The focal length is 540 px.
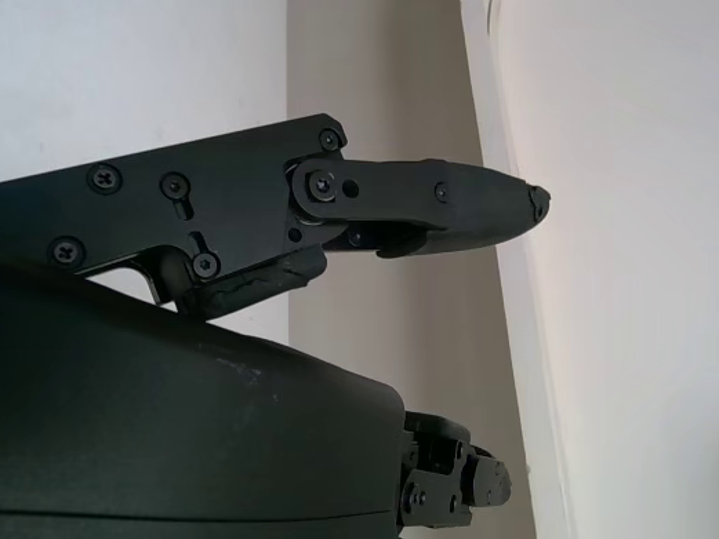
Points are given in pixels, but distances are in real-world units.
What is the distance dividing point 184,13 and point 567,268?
56.3cm

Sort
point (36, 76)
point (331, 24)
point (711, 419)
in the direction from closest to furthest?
1. point (36, 76)
2. point (711, 419)
3. point (331, 24)

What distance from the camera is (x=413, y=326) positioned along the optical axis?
0.736 metres

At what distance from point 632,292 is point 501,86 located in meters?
0.348

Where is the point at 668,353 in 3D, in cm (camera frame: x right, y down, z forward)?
(38.5, 10.5, 67.3)

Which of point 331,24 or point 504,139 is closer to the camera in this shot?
point 504,139

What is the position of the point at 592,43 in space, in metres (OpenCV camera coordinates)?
(0.332, -0.322, 0.757)

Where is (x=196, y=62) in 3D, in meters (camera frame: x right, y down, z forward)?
(-0.179, -0.228, 0.589)

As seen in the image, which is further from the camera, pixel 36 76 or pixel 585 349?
pixel 585 349

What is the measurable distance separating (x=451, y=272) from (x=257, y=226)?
652mm

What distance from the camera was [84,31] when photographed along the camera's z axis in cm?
41.1

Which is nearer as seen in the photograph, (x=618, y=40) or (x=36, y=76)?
(x=36, y=76)

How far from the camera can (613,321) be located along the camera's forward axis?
69.9cm

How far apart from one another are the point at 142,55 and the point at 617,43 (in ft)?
2.061

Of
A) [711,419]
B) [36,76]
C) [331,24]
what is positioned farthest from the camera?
[331,24]

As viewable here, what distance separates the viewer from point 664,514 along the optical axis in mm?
660

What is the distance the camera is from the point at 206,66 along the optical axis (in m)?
0.613

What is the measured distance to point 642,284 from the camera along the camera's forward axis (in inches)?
27.21

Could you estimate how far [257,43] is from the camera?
78.8 cm

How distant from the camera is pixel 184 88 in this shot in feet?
1.831

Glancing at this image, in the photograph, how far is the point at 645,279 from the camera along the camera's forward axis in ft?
2.266

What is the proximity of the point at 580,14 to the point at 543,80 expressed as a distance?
0.363 feet

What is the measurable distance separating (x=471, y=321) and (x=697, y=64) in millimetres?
458
